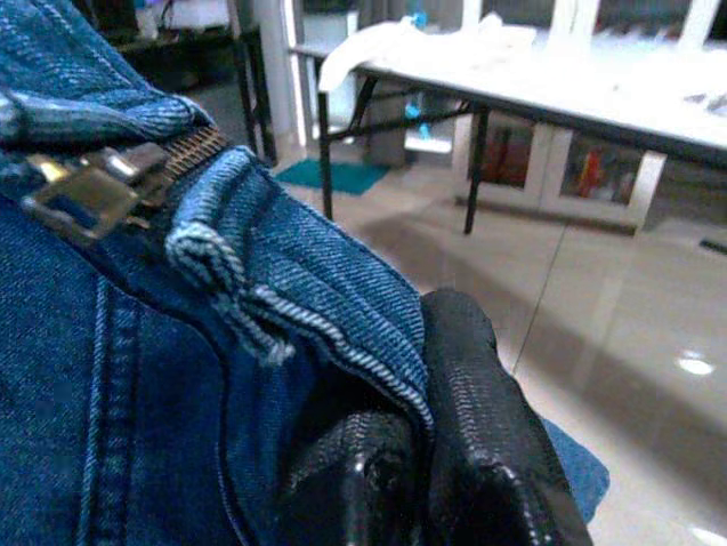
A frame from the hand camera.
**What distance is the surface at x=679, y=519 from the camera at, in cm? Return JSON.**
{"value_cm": 81.6}

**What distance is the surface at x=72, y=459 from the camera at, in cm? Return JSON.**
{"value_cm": 9.2}

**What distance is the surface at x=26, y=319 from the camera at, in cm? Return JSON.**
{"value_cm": 8.7}

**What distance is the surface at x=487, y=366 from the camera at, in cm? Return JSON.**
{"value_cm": 6.4}

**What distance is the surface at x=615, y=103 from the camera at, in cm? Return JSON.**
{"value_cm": 55.2}

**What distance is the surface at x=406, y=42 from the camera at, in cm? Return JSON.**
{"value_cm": 88.6}

